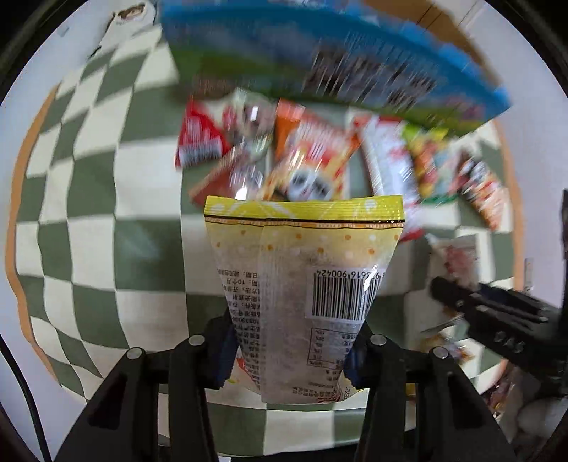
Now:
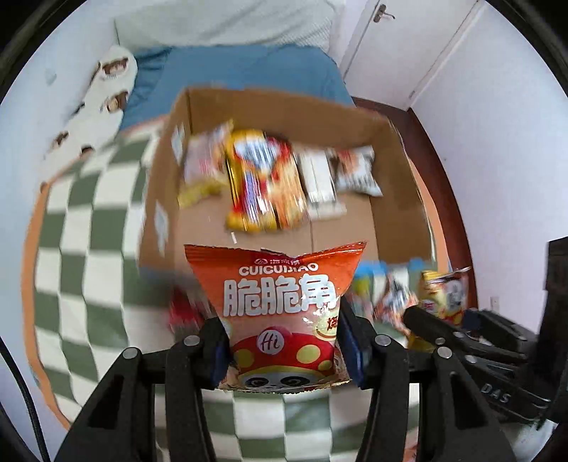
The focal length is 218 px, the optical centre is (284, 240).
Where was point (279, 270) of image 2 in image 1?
moved
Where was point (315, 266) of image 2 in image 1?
moved
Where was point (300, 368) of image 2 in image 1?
moved
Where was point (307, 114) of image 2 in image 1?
out of view
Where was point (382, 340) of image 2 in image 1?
on the gripper
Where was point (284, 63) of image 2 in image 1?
out of view
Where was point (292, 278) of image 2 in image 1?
moved
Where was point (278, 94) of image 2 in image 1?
out of view
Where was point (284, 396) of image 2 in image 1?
hidden
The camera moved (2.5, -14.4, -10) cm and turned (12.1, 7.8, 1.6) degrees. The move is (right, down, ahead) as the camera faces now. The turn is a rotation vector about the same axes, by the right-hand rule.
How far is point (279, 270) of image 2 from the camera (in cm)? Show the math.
Same point in image 1: it moved, so can't triangulate
Depth by eye ~ 8.9 cm
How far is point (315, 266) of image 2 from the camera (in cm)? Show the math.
Same point in image 1: it moved, so can't triangulate
Depth by eye ~ 9.2 cm
